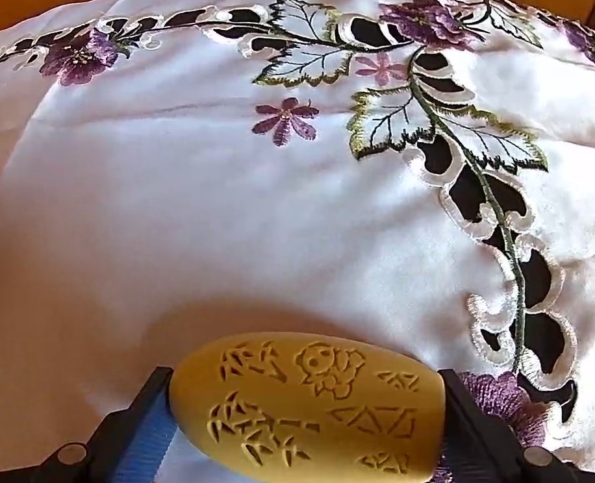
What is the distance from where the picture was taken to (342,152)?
160 millimetres

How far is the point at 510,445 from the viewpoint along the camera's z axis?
0.072 m

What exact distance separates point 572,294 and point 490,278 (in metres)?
0.039

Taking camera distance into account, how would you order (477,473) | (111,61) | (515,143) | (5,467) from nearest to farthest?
1. (477,473)
2. (5,467)
3. (515,143)
4. (111,61)

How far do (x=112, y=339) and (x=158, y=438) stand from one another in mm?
45

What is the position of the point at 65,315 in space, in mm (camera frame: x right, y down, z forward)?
(-83, 25, 123)

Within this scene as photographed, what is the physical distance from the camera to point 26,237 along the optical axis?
13.8cm

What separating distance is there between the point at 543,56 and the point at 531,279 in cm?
17.3

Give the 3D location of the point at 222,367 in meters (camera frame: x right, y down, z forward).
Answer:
(-0.019, 0.032, 0.097)

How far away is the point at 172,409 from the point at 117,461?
1.23 inches

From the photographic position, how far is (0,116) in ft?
0.573

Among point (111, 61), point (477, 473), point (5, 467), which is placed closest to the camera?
point (477, 473)

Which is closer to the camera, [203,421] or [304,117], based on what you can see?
[203,421]

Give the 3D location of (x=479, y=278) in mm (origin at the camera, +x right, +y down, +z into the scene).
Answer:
(65, 13, 133)

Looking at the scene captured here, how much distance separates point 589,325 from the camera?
12.2 cm

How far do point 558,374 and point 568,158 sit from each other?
4.36 inches

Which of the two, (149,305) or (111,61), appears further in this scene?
(111,61)

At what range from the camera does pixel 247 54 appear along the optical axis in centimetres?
19.1

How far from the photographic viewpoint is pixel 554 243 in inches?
5.53

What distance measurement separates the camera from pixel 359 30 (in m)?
0.203

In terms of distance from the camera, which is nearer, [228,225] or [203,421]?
[203,421]

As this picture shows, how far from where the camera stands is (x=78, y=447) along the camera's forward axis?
6.9cm
